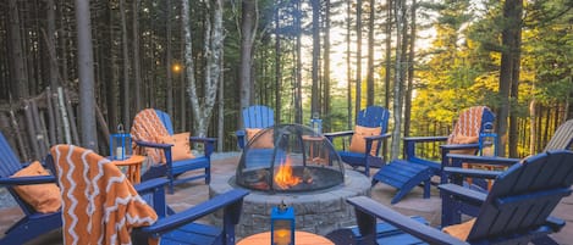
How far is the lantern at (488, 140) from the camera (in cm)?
349.2
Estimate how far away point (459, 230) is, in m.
1.680
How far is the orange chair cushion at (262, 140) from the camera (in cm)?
321.1
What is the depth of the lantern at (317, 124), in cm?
437.1
